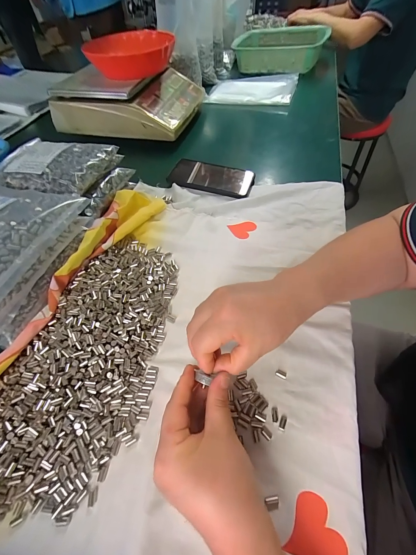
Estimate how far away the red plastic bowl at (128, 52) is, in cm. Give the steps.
Edge pixels: (81, 50), (175, 40)
True size parallel to the image plane: about 22.2 cm
Size in pixels = sqrt((175 - 81)^2 + (50 - 40)^2) = 95 px
Focal length: about 240 px
Distance from the camera = focal length * true size / size in pixels = 240 * 22.2 / 95 = 56.1 cm
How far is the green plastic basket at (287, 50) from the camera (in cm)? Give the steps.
Edge pixels: (231, 48), (322, 48)
True size parallel to the image plane: about 31.8 cm
Size in pixels = 322 - 231 = 91 px
Distance from the camera = focal length * true size / size in pixels = 240 * 31.8 / 91 = 83.9 cm
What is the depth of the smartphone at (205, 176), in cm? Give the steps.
Edge pixels: (171, 171), (252, 186)
True size parallel to the image plane: about 16.3 cm
Size in pixels = sqrt((252 - 171)^2 + (186 - 171)^2) = 82 px
Distance from the camera = focal length * true size / size in pixels = 240 * 16.3 / 82 = 47.7 cm
